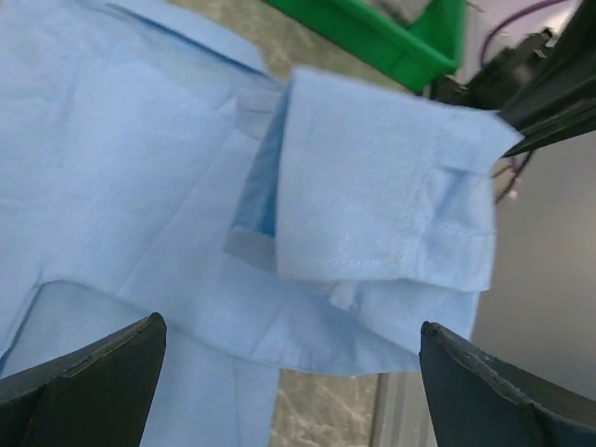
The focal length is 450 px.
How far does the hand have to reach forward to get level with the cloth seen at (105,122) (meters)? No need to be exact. The cloth seen at (105,122): 0.23 m.
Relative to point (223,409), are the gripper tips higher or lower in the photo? The gripper tips are higher in the photo.
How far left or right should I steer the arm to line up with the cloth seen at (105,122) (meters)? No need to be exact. Should be 0.15 m left.
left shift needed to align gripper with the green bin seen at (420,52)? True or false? False
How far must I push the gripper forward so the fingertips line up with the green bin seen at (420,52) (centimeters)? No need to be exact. Approximately 42 cm.
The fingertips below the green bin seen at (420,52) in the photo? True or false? True.
